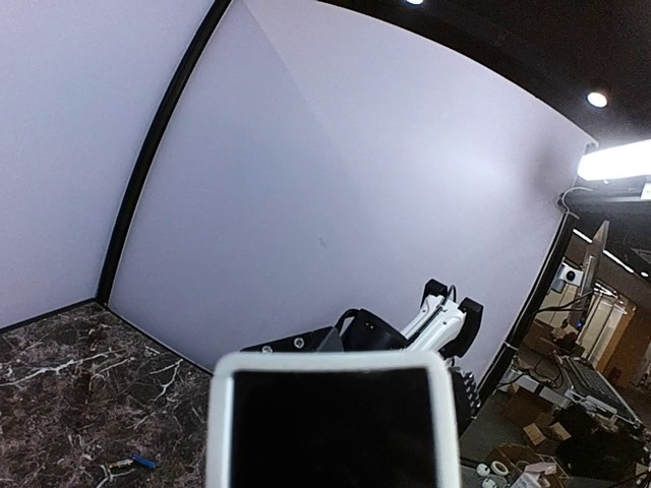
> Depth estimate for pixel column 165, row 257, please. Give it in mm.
It's 842mm away.
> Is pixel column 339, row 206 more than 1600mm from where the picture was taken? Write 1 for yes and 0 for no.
0
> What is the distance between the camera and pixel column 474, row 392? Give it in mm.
I'd estimate 195mm.
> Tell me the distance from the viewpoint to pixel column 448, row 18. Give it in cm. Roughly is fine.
It's roughly 220cm from the lens.
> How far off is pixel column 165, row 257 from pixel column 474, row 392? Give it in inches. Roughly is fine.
32in or so.
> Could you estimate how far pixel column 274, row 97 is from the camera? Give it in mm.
Maybe 768mm.
